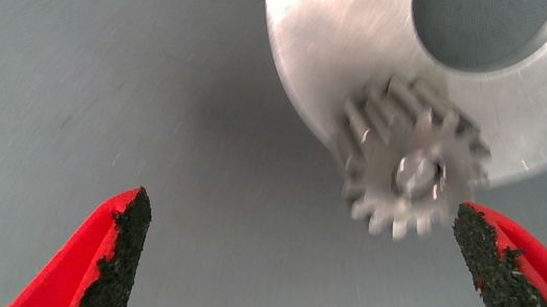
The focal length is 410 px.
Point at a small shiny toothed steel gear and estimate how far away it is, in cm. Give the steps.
Position in the image: (409, 150)
Opposite edges: (352, 214), (450, 102)
Size in pixels = √((450 - 352)² + (214 - 102)²) = 149 px
True size ≈ 4.5 cm
Distance = focal length × true size / size in pixels = 410 × 4.5 / 149 = 12.4 cm
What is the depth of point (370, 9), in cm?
11.9
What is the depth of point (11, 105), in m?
0.13
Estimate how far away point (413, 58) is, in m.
0.13
